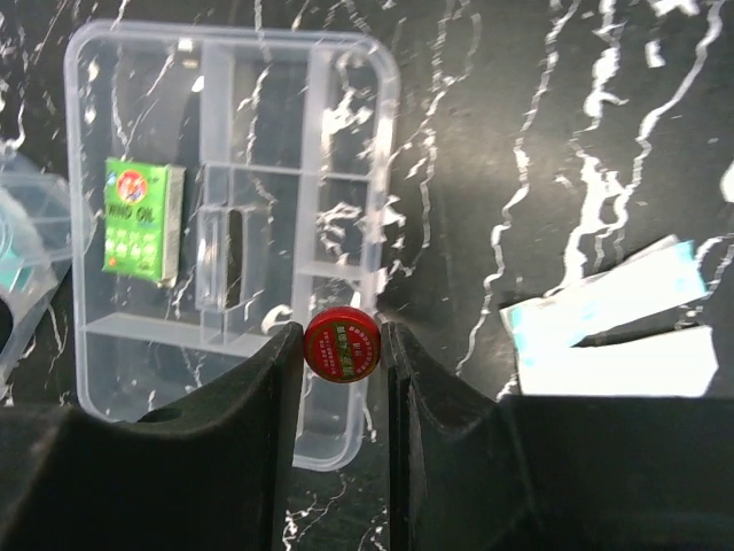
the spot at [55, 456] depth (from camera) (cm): 3.1
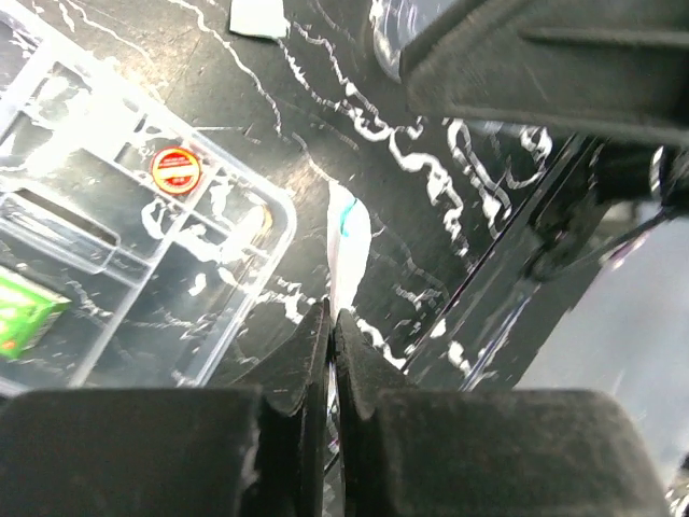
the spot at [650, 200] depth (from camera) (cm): 35.3
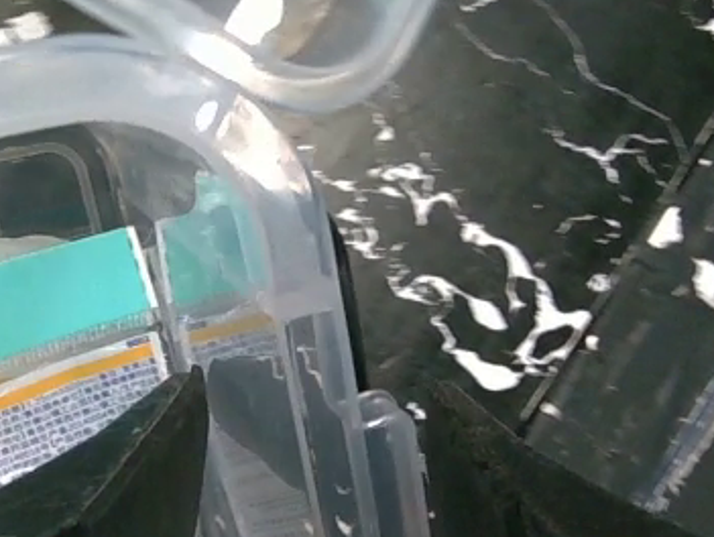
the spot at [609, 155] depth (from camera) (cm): 25.5
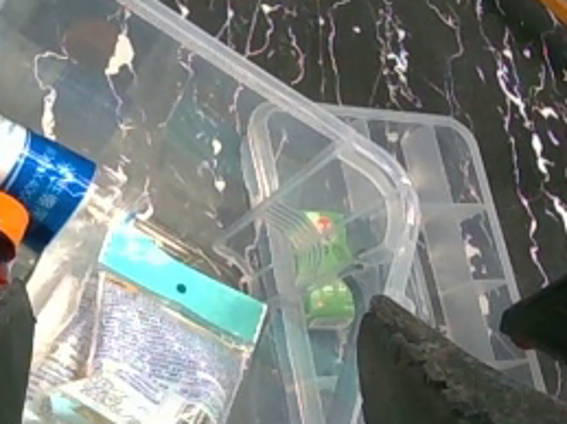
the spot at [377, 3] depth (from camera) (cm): 56.3
